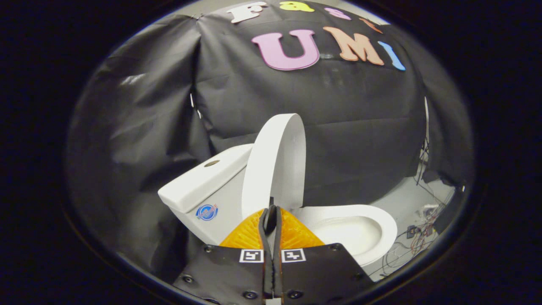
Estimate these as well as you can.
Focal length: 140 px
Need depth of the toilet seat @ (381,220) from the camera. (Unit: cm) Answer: 28.2 cm
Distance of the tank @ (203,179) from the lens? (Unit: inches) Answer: 9.6 in
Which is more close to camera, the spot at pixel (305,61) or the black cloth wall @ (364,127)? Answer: The spot at pixel (305,61)
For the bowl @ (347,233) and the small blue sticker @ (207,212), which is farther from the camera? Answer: The bowl
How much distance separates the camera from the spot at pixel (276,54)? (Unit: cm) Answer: 46.5 cm
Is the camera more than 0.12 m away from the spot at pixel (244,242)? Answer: Nope
